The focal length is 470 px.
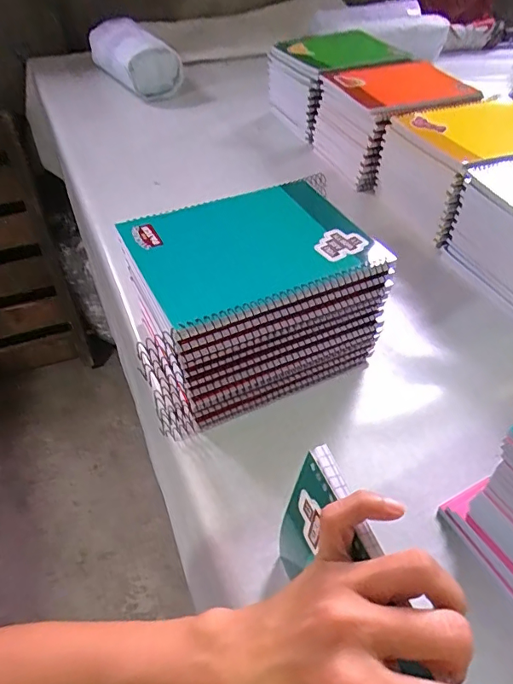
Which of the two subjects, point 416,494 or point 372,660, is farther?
point 416,494

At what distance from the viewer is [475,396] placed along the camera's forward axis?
1.556 ft

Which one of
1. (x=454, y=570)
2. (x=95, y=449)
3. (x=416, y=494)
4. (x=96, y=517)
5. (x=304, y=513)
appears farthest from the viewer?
(x=95, y=449)

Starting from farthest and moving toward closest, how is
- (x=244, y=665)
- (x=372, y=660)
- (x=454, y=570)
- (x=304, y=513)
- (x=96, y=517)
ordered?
(x=96, y=517) → (x=454, y=570) → (x=304, y=513) → (x=244, y=665) → (x=372, y=660)

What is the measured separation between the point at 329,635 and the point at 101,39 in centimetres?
121.7

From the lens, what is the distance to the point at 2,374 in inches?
54.97

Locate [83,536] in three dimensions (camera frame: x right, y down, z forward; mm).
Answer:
(-422, 474, 1158)

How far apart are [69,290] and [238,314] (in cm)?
111.4

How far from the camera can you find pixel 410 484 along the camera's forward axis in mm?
398

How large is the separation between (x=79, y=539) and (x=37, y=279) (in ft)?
2.291

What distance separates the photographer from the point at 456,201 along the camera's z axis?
0.568 metres

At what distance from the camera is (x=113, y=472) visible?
1251 millimetres

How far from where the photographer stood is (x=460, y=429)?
44.4 cm

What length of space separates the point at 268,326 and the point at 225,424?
11.5cm

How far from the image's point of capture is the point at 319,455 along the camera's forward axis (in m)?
0.255

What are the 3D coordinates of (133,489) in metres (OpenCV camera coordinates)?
(-0.317, 0.379, 1.220)

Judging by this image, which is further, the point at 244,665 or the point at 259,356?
the point at 259,356

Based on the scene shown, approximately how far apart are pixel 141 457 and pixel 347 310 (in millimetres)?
1005

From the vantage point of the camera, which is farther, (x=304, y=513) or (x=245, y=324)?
(x=245, y=324)

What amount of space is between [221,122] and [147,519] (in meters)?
0.918

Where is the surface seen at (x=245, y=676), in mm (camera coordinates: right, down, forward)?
(-5, 150, 212)

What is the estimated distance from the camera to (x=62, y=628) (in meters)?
0.269

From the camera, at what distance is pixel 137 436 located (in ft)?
4.302
